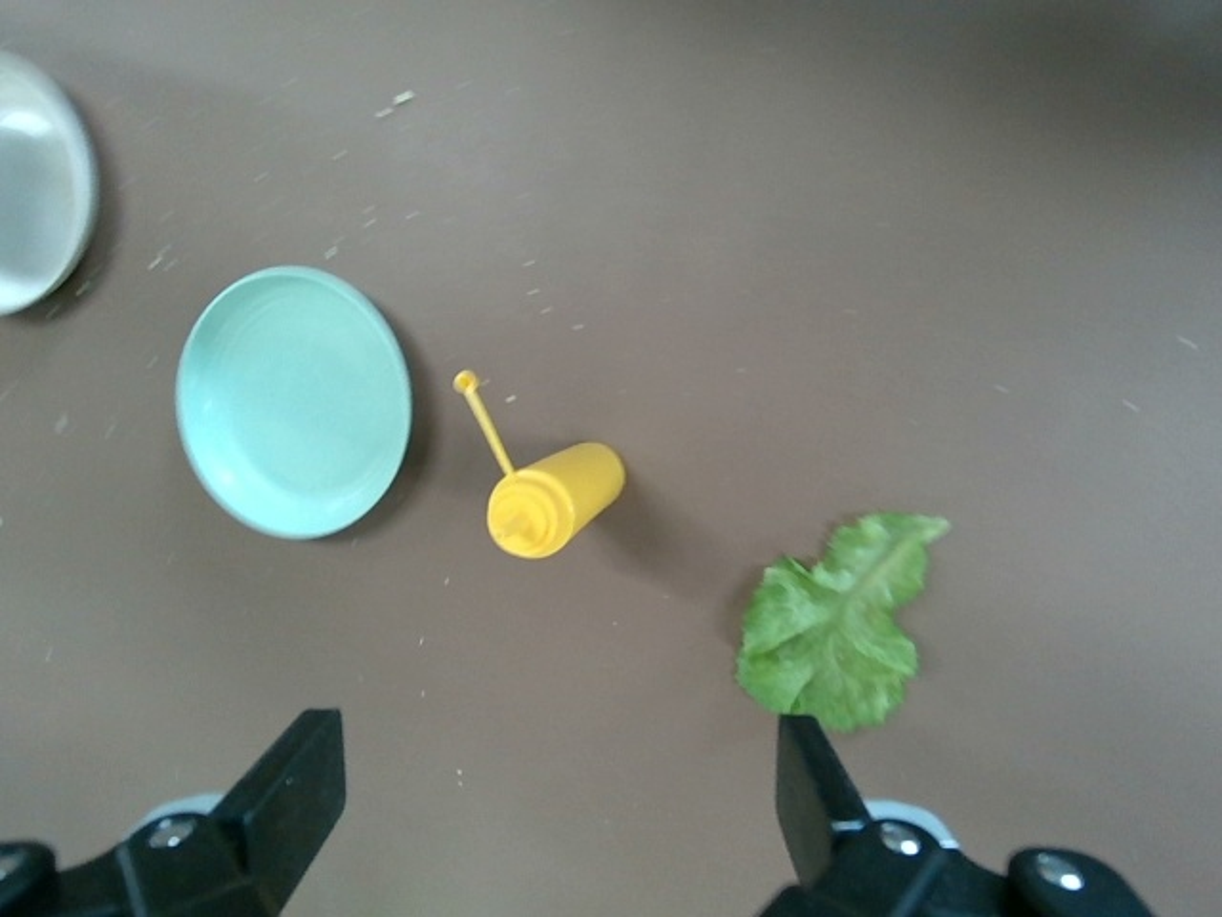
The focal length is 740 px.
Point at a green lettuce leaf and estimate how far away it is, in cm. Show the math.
Position in the image: (825, 654)
Edges: (754, 595), (897, 626)
Apparent size = √((897 - 754)² + (626 - 595)²) = 146 px
Real size ≈ 9.1 cm
Depth = focal length × real size / apparent size = 740 × 9.1 / 146 = 46.1 cm
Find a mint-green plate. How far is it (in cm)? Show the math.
Position in the image: (294, 390)
Edges: (294, 268), (294, 537)
Apparent size = 537 - 268 = 269 px
Real size ≈ 20.0 cm
Depth = focal length × real size / apparent size = 740 × 20.0 / 269 = 55.0 cm
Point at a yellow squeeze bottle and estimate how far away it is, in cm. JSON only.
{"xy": [545, 501], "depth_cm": 37.4}
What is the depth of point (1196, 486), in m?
0.433
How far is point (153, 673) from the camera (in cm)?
63.7
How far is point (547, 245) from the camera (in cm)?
51.1
